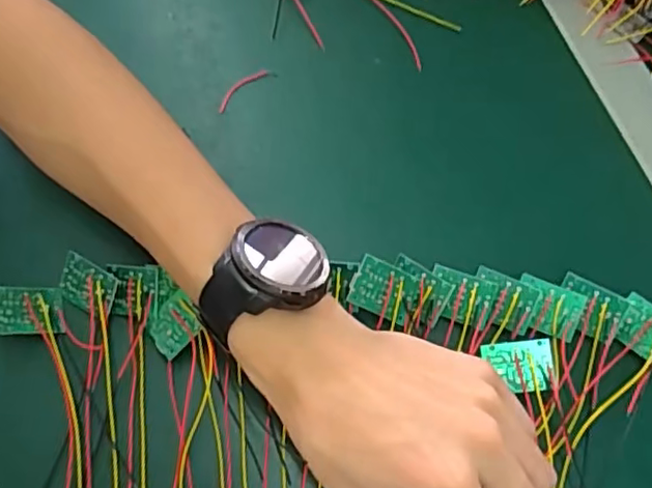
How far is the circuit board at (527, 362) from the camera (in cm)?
32.6
